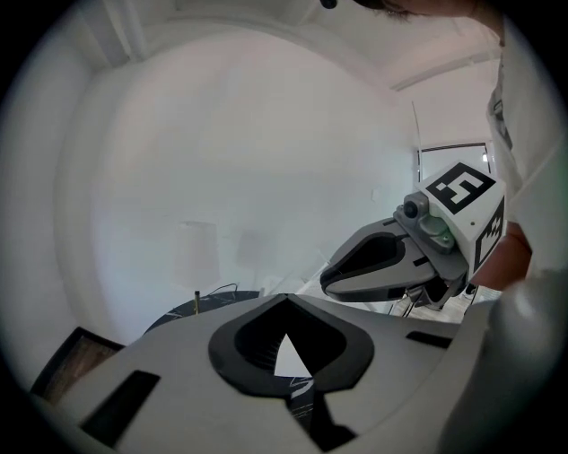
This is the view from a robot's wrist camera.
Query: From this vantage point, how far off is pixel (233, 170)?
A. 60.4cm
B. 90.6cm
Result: A
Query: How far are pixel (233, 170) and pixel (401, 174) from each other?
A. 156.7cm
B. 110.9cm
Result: A
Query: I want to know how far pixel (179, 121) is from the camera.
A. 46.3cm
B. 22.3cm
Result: A
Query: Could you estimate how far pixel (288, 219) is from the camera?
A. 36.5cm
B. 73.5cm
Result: B
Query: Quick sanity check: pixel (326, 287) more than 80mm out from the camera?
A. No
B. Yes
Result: B
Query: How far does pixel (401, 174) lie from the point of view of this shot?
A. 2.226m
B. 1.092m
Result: B
